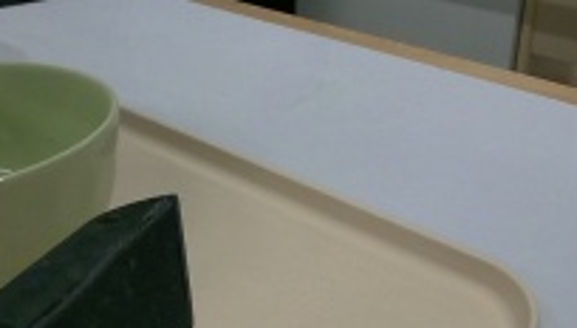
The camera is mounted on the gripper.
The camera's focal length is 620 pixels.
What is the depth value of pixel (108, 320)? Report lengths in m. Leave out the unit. 0.074
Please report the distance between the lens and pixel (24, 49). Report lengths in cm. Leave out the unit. 53.6
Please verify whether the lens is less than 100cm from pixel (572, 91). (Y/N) Y
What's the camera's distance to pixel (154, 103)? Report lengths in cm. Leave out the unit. 42.9
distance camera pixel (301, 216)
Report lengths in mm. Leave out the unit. 294
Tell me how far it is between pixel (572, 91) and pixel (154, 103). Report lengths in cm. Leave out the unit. 33.0
